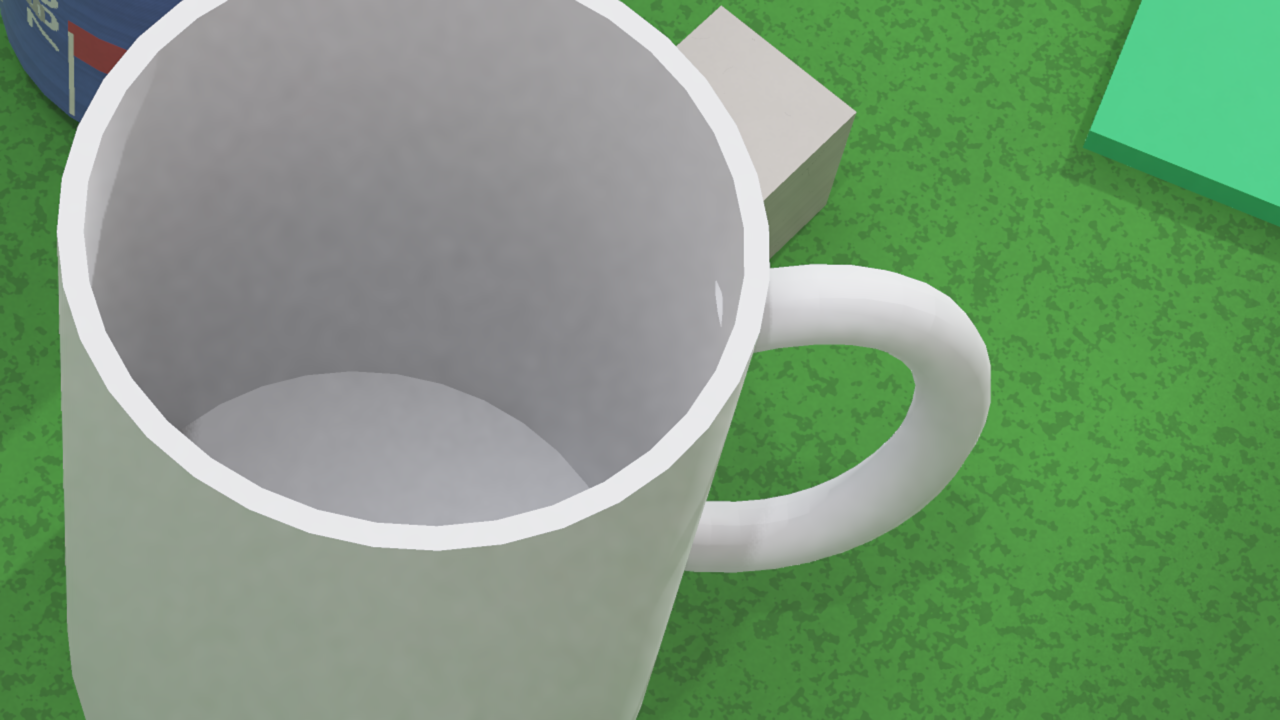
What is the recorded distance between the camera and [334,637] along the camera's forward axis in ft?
1.398

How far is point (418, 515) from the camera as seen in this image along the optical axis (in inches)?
20.64

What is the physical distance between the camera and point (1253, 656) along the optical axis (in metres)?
0.535

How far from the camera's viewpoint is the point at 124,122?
43.4cm

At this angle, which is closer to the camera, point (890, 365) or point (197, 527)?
point (197, 527)

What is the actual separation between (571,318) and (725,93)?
0.055 m

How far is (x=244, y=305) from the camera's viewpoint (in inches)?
19.95

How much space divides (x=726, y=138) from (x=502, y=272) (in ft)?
0.244

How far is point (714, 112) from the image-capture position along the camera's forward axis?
43.7 cm

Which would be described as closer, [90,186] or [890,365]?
[90,186]

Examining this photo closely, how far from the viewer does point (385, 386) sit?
1.751 feet

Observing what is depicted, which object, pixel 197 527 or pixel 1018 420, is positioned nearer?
pixel 197 527

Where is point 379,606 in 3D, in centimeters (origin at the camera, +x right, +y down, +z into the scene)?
(-3.0, 2.8, 41.7)

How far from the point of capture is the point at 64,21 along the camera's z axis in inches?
20.70

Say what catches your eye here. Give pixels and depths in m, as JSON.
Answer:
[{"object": "mug", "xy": [434, 363], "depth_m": 0.530}]

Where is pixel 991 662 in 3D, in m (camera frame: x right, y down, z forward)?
(0.051, 0.044, 0.529)

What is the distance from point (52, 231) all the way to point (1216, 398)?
17.8 centimetres

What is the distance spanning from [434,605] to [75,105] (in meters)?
0.155
